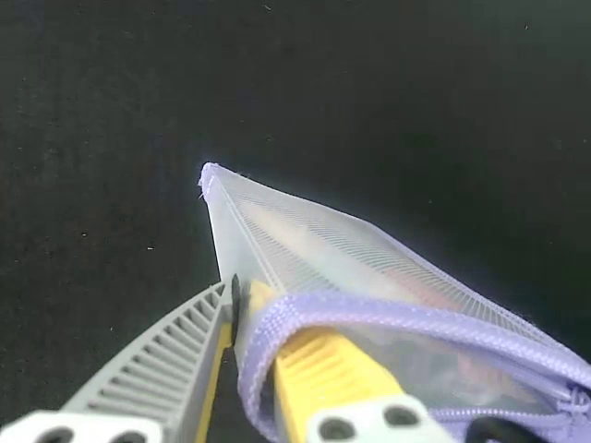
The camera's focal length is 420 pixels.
Does the surface at (534,161) lie beyond 50 cm of the camera? -> no
How far apart are the surface at (126,41) and the surface at (150,338) in real space, point to point in cm? Number only. -> 29
What's the camera's distance to the surface at (318,158) in cm? Number only. -> 33
More than 60 cm between the camera and the surface at (443,136)? -> no
